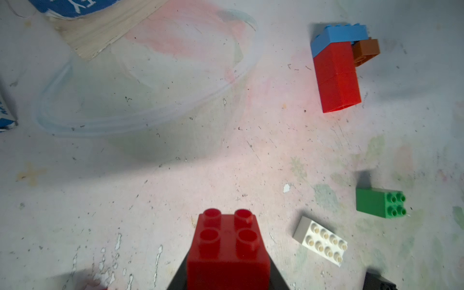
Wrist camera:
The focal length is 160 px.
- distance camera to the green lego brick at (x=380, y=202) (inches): 8
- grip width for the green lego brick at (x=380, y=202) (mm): 34
